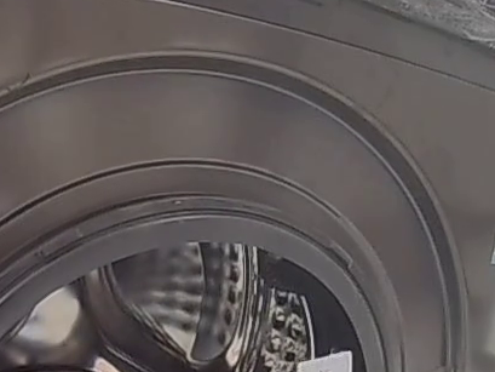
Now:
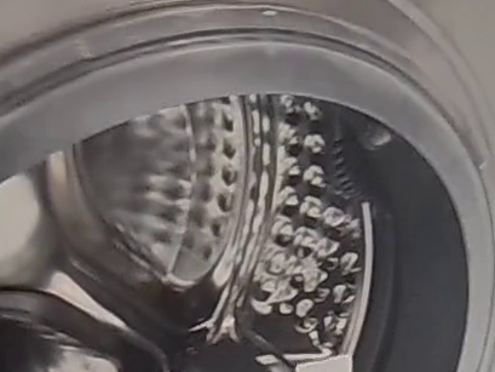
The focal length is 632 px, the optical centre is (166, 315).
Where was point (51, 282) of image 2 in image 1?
[92, 364]
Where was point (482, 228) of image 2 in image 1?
[367, 322]
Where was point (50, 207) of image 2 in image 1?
[89, 308]
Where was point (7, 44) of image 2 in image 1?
[41, 236]
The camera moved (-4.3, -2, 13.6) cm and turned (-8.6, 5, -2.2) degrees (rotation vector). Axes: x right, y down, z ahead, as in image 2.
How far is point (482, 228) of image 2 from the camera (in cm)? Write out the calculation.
Same point in image 1: (367, 322)
Lens distortion: too large to triangulate
Depth ≈ 25.2 cm
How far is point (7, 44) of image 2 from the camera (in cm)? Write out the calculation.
Same point in image 1: (41, 236)
Lens distortion: too large to triangulate
Depth ≈ 13.0 cm
